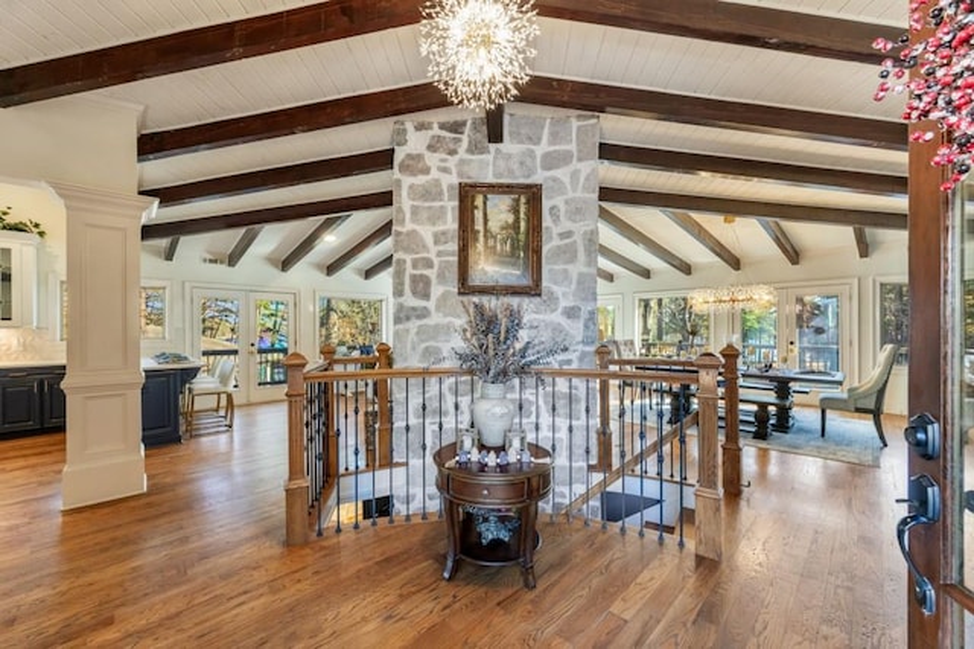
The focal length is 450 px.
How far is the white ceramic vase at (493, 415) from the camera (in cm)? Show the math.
Edges: (493, 383), (493, 448)
Physical size ~ 34.4 cm
Size in pixels = 448 - 383 = 65 px
Distance from the camera = focal length * physical size / size in pixels = 450 * 34.4 / 65 = 238.2 cm
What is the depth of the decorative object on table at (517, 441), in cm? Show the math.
Edges: (515, 427), (515, 460)
Physical size ~ 17.4 cm
Size in pixels = 460 - 427 = 33 px
Distance from the camera = focal length * physical size / size in pixels = 450 * 17.4 / 33 = 237.3 cm
